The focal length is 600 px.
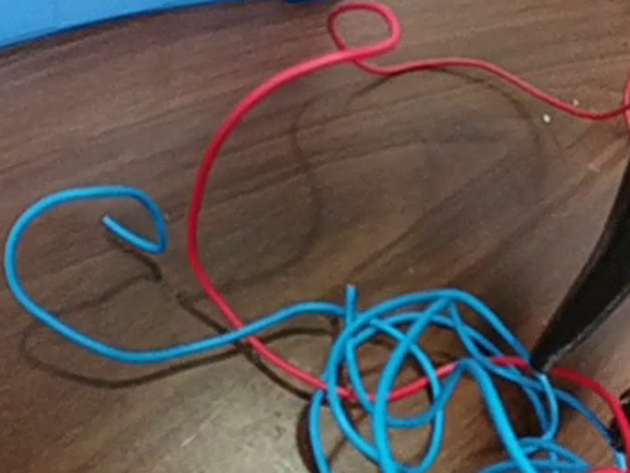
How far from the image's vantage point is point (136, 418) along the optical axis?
0.123 meters

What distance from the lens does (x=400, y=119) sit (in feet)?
0.626

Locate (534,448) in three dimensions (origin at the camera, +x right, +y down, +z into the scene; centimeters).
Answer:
(5.2, 5.0, 13.0)

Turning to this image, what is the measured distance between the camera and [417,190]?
17.5cm

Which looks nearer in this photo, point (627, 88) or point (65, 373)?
point (65, 373)

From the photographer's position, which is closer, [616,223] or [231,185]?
[616,223]

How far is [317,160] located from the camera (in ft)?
0.571

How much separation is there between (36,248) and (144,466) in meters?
0.062

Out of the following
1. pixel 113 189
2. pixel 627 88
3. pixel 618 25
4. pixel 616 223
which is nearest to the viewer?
pixel 616 223

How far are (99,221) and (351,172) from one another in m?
0.072

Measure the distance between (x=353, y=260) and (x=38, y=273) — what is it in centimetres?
8.0

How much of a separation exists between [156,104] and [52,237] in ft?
0.175

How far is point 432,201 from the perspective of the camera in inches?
6.83

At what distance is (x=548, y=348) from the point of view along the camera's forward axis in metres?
0.118

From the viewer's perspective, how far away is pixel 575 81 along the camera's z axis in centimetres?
22.9

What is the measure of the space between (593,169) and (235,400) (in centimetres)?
14.9

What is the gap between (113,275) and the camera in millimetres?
142

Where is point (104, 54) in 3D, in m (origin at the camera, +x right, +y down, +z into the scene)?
(-0.069, -0.061, 0.186)

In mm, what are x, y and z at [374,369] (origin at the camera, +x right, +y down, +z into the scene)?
(14, 31, 139)

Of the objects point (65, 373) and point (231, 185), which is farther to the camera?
point (231, 185)

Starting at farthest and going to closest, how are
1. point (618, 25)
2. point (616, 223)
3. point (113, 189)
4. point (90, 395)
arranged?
point (618, 25), point (113, 189), point (90, 395), point (616, 223)

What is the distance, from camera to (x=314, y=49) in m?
0.204
